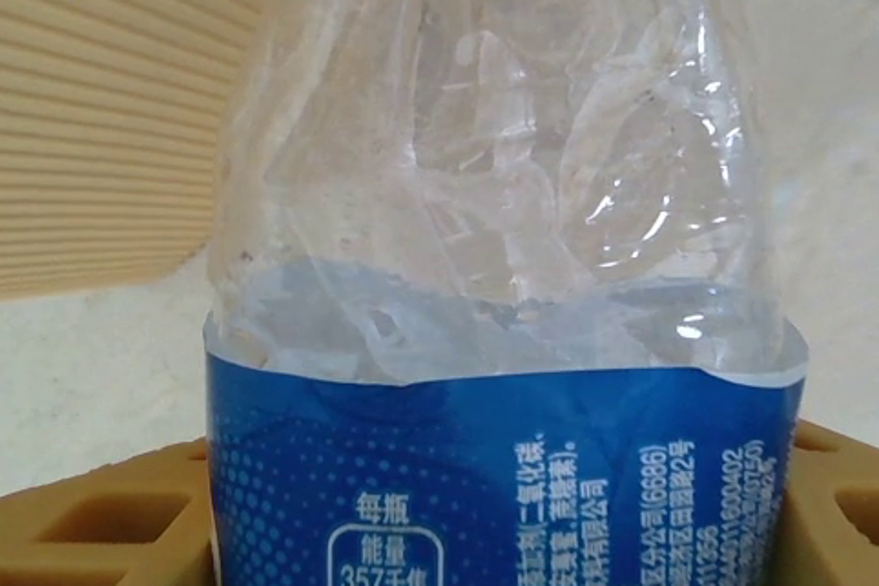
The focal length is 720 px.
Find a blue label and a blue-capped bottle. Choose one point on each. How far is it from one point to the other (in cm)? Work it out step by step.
Blue label: at (555, 502), depth ≈ 5.4 cm
Blue-capped bottle: at (560, 344), depth ≈ 5.7 cm
Difference across the image ≈ 1.1 cm
Depth difference = 5.7 - 5.4 = 0.3 cm
Total distance = √(difference across the image² + depth difference²) = √(1.1² + 0.3²) = 1.1 cm
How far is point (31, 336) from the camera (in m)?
0.278
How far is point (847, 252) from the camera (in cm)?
19.8
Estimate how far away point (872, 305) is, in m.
0.195
